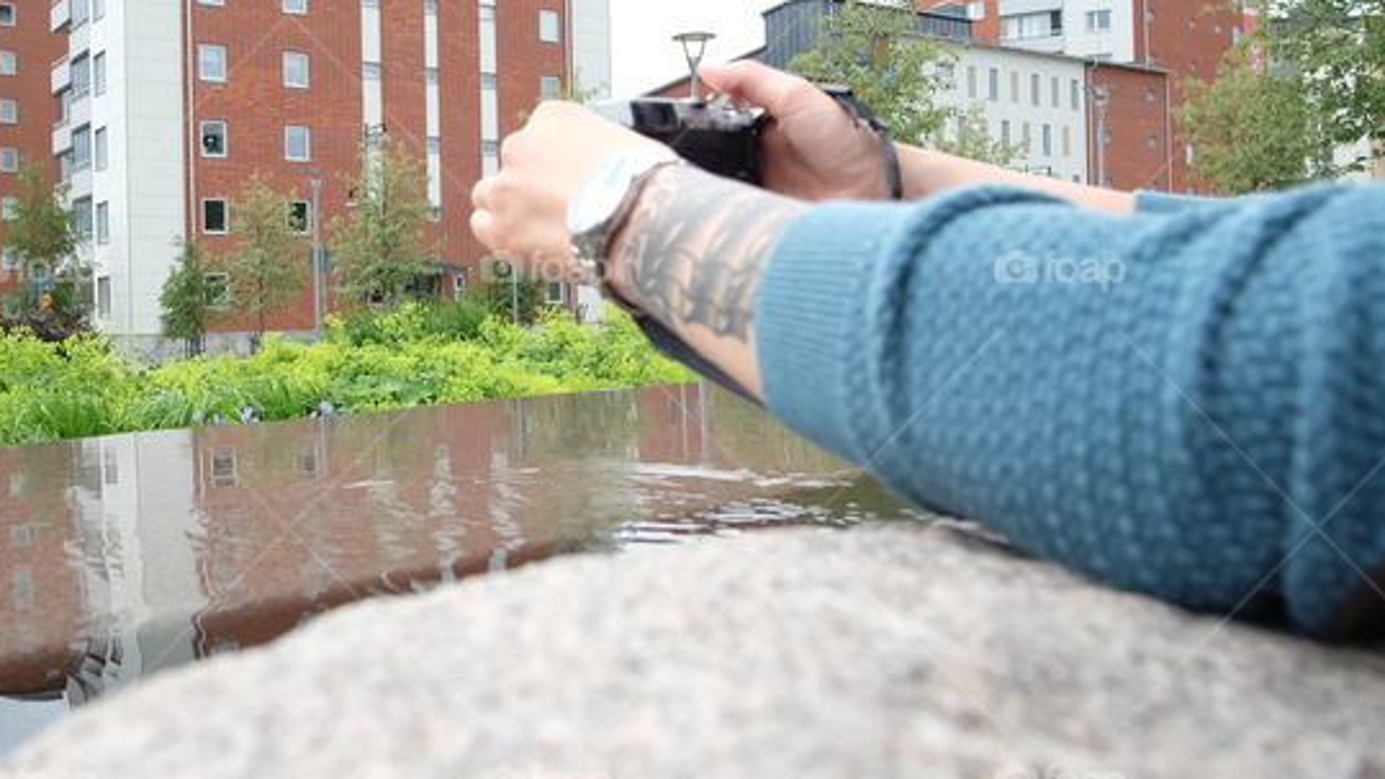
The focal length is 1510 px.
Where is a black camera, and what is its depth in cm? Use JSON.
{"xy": [697, 129], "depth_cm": 77.9}
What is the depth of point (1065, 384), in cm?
52.6
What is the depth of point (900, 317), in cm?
56.0
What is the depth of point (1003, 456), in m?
0.542
